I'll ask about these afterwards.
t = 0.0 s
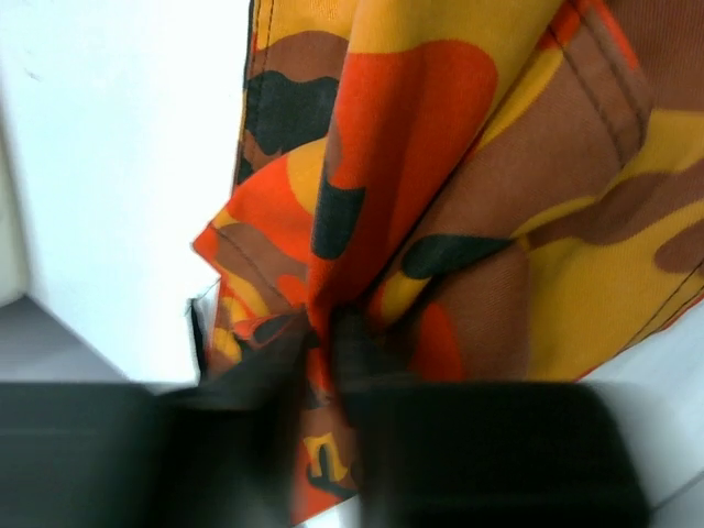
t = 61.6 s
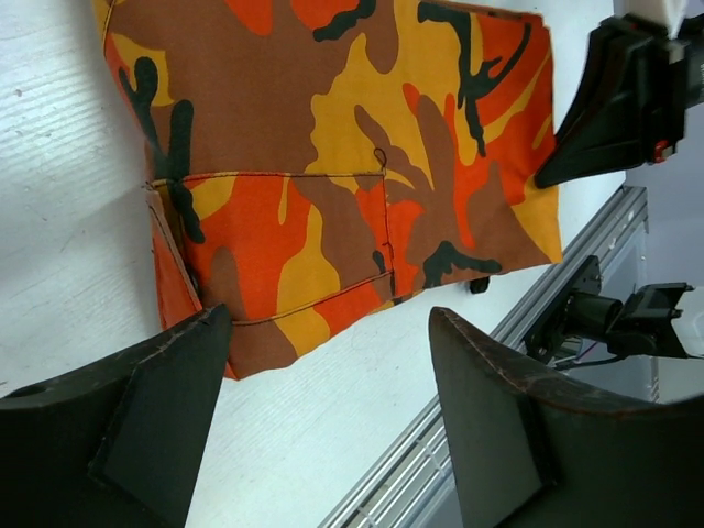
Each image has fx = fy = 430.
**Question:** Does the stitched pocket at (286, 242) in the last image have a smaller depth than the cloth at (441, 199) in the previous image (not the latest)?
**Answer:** no

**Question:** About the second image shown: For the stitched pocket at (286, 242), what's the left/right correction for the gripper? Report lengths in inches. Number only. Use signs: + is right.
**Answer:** -1.0

